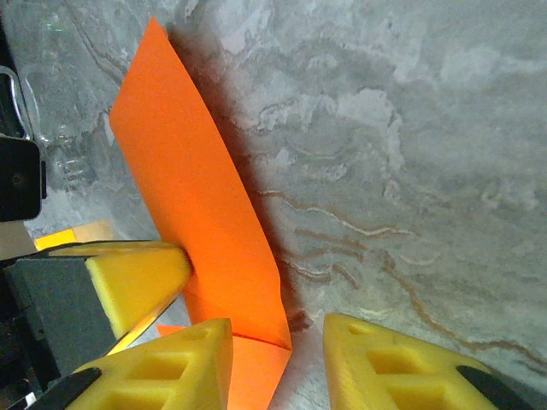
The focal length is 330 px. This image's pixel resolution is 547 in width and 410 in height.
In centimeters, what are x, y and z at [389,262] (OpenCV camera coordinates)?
(2.5, 1.3, 7.3)

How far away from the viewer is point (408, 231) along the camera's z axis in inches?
2.66

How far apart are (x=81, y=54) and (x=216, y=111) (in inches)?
5.24

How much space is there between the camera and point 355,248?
80 mm

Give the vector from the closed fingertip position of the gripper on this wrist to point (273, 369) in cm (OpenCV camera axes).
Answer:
(-0.1, 2.6, 3.0)

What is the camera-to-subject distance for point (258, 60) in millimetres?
84

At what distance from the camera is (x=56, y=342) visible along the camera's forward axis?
0.141 meters

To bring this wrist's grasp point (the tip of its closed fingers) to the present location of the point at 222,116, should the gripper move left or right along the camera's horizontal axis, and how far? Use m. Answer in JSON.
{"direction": "left", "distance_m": 0.017}

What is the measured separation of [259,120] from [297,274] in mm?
46

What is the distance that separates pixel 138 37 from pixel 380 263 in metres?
0.122

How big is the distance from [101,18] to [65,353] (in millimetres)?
148

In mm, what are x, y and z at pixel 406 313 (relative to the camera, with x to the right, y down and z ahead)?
(29, 24, 74)

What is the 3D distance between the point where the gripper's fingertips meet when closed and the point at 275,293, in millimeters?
16

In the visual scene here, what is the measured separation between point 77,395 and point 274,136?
0.069 meters

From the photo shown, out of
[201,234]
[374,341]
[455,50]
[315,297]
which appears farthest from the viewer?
[201,234]

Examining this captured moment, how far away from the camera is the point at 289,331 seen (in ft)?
0.357

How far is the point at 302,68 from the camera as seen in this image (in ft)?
0.246

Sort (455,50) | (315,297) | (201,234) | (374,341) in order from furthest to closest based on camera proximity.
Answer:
(201,234) > (315,297) > (374,341) > (455,50)

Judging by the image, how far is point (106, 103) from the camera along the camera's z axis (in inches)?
7.05

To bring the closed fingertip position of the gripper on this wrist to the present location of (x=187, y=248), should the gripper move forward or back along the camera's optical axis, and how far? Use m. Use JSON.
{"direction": "forward", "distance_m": 0.055}

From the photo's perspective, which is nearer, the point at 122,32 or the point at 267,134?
the point at 267,134

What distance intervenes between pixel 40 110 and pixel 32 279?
0.261m

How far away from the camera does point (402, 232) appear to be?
6.9 centimetres

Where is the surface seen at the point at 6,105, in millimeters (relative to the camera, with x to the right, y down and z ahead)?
(-305, -114, 375)

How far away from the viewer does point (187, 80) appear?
4.14 inches

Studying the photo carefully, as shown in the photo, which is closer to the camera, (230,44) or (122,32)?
(230,44)
